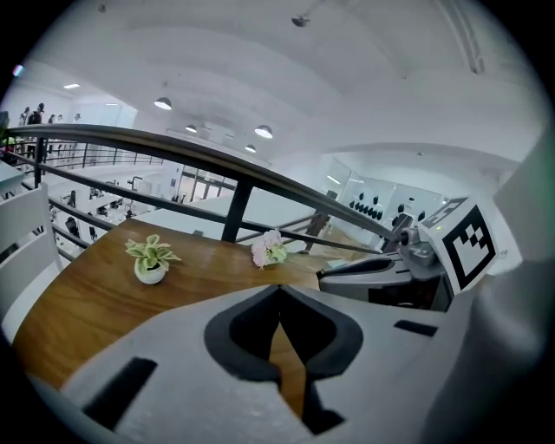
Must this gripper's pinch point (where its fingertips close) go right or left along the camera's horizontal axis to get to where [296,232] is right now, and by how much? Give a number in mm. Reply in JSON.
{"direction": "right", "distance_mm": 90}

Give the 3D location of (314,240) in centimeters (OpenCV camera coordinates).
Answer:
(20.8, 11.4, 70.8)

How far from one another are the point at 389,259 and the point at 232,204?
0.483 m

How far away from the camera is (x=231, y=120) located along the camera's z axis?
11.341 ft

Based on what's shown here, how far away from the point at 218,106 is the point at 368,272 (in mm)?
4996

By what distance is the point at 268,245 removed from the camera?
15.30 inches

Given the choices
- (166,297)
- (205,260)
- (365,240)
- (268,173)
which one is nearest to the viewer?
(166,297)

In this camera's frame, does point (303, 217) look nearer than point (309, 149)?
Yes

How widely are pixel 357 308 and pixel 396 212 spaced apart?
152.32 inches

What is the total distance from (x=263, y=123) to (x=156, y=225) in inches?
176.72

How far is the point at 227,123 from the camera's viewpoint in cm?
352.2

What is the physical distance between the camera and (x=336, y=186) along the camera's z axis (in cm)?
373.4

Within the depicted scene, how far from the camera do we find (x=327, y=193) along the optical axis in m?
2.397

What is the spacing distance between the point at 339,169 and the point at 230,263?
13.535 ft

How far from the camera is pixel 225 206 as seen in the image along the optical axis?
1.865 m

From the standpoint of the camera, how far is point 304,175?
3.585m

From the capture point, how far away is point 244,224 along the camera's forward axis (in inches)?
21.20

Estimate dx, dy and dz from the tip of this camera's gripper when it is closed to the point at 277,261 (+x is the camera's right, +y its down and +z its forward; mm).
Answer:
(-8, 79, 298)

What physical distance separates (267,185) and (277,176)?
52 mm

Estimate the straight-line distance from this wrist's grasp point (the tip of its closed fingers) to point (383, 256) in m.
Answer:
0.147

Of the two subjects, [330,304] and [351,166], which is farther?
[351,166]

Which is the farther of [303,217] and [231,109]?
[231,109]

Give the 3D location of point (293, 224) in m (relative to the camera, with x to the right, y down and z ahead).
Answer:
(0.302, 0.071, 2.370)

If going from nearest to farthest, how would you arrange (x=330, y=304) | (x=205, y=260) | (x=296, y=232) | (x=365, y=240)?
(x=330, y=304) → (x=205, y=260) → (x=296, y=232) → (x=365, y=240)

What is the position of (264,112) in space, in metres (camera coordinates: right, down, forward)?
(-0.389, -3.262, 3.280)

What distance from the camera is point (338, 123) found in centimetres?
226.7

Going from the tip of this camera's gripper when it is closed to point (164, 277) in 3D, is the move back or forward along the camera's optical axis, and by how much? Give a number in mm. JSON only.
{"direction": "forward", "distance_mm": 101}
